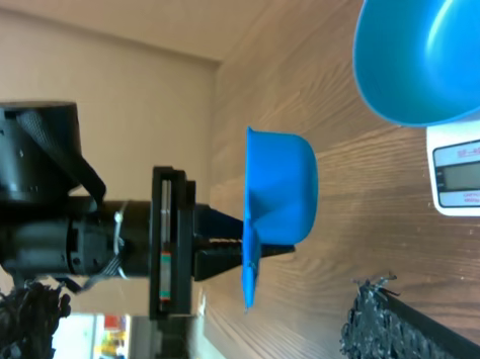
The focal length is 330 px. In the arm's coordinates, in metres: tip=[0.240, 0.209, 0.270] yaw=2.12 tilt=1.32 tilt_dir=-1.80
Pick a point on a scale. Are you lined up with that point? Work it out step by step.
Scale: at (479, 150)
Going straight down, the gripper lands: right of the image
Offset right in the image ≈ -0.061 m
Offset up in the image ≈ 0.111 m
Image right, in the arm's axes = (cos(yaw), sin(yaw)) = (cos(2.12), sin(2.12)) = (-0.522, 0.853)
Image up, in the arm's axes = (-sin(yaw), cos(yaw)) = (-0.853, -0.522)
Move = offset right * image right + offset up * image up = -0.061 * (-0.522, 0.853) + 0.111 * (-0.853, -0.522) = (-0.063, -0.110) m
Goal = tip + move = (0.240, 0.209) + (-0.063, -0.110) = (0.177, 0.099) m
Distance to move = sqrt((-0.063)^2 + (-0.110)^2) = 0.127 m
Lined up (within 0.02 m)? 0.127 >= 0.02, so no
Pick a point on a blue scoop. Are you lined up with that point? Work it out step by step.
Blue scoop: at (282, 181)
Going straight down, the gripper lands: right of the image
Offset right in the image ≈ -0.074 m
Offset up in the image ≈ 0.067 m
Image right, in the arm's axes = (cos(yaw), sin(yaw)) = (cos(2.12), sin(2.12)) = (-0.522, 0.853)
Image up, in the arm's axes = (-sin(yaw), cos(yaw)) = (-0.853, -0.522)
Move = offset right * image right + offset up * image up = -0.074 * (-0.522, 0.853) + 0.067 * (-0.853, -0.522) = (-0.019, -0.098) m
Goal = tip + move = (0.240, 0.209) + (-0.019, -0.098) = (0.221, 0.111) m
Distance to move = sqrt((-0.019)^2 + (-0.098)^2) = 0.100 m
Lined up (within 0.02 m)? 0.100 >= 0.02, so no
